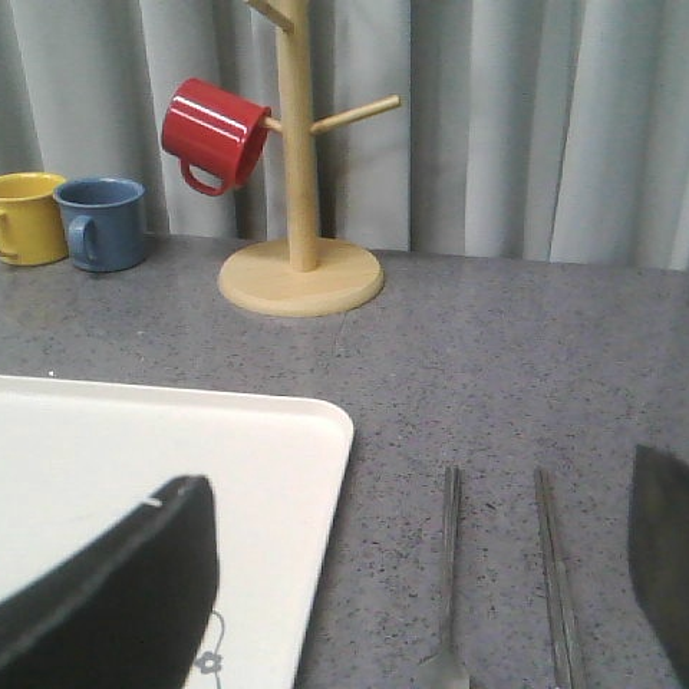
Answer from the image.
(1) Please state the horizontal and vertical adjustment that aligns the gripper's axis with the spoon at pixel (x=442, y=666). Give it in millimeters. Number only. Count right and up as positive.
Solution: [9, -186]
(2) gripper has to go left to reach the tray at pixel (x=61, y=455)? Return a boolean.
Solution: true
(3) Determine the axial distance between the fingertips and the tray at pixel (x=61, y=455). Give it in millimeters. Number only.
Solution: 277
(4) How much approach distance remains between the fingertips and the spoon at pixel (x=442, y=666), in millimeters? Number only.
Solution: 151
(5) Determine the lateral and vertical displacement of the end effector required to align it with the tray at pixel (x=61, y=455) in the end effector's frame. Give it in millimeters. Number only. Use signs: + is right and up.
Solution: [-219, -153]
